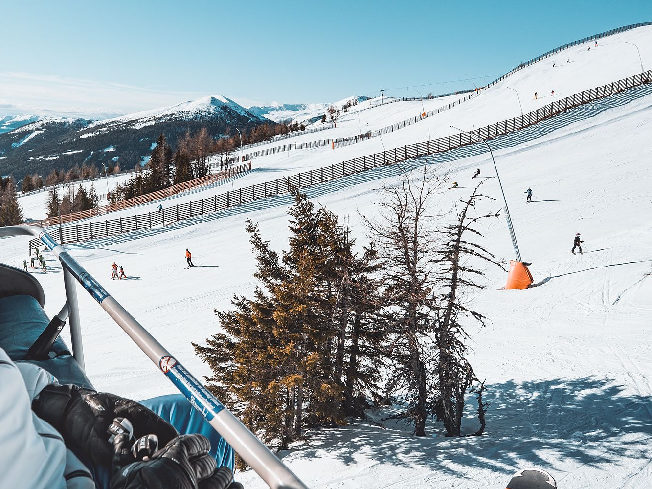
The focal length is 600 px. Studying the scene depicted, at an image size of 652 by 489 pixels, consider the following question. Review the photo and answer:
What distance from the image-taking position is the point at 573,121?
179 ft

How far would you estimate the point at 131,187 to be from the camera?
209 feet

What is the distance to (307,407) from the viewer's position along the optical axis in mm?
13047

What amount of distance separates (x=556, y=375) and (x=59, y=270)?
2223 cm

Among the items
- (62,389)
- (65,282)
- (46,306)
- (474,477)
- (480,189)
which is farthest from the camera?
(480,189)

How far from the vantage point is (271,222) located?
34.9m

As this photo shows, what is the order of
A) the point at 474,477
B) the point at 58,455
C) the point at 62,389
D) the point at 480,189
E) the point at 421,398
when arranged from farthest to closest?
the point at 480,189
the point at 421,398
the point at 474,477
the point at 62,389
the point at 58,455

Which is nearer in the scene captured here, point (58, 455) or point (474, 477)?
point (58, 455)

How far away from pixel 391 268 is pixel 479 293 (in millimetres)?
10203

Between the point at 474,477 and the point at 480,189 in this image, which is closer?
the point at 474,477

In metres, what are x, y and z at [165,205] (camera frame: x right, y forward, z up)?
(-12.80, 45.78, 3.12)

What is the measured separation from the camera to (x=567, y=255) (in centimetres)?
2600

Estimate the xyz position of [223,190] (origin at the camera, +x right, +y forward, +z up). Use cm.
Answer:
(-870, 4919, 450)

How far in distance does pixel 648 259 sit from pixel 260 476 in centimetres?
2523

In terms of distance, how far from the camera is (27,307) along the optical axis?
148 inches

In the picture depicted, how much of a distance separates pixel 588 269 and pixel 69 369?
23.2m

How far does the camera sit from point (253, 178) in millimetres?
53953

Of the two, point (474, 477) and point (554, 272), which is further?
point (554, 272)

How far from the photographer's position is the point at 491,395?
15.2 metres

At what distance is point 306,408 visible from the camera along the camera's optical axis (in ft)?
42.8

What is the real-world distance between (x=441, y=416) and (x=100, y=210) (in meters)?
41.2

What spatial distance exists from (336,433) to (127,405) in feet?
36.7

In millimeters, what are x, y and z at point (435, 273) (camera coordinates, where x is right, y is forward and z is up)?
(2268, 14395, -646)
